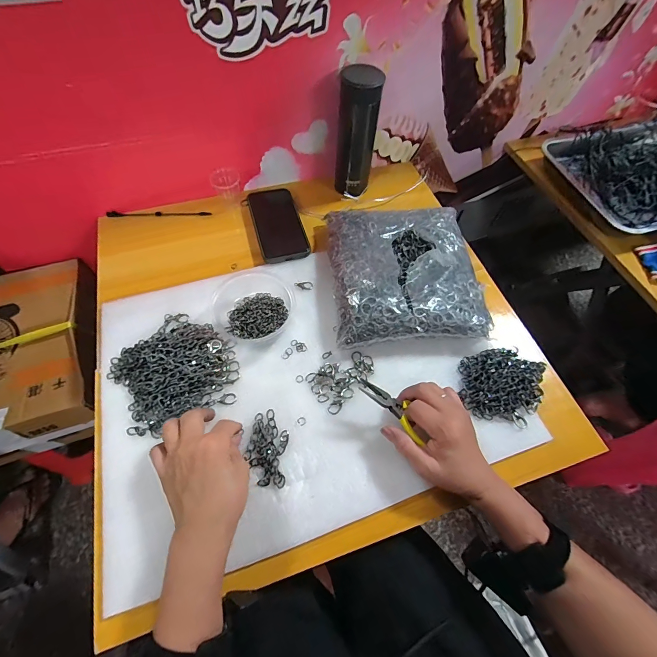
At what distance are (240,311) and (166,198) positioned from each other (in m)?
0.364

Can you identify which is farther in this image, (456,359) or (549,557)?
(456,359)

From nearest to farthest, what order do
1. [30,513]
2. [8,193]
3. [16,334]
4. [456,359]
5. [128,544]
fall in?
1. [128,544]
2. [456,359]
3. [8,193]
4. [16,334]
5. [30,513]

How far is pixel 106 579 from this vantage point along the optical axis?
1.122 ft

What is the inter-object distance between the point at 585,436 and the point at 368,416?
11.73 inches

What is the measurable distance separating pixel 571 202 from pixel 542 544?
1.950ft

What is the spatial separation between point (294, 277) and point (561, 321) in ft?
2.944

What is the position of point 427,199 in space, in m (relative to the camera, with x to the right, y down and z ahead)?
(0.195, -0.253, 0.651)

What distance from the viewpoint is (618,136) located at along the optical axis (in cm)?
67.9

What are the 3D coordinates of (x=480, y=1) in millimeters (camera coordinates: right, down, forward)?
(231, -497, 506)

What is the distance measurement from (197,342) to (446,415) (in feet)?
1.095

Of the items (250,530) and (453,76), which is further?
(453,76)

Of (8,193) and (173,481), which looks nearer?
(173,481)

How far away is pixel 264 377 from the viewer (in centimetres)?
45.4

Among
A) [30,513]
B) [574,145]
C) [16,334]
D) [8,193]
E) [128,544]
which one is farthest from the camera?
[30,513]

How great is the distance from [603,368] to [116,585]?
112.1 centimetres

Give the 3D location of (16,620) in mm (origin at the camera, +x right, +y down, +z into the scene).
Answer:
(-695, 649, 739)

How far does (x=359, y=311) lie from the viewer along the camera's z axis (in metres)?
0.451

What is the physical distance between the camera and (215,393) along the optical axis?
43.6cm

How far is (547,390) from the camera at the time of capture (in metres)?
0.488

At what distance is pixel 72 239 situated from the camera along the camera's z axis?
2.079 ft

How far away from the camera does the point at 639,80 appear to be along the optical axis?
27.00 inches

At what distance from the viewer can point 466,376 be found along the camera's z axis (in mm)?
461
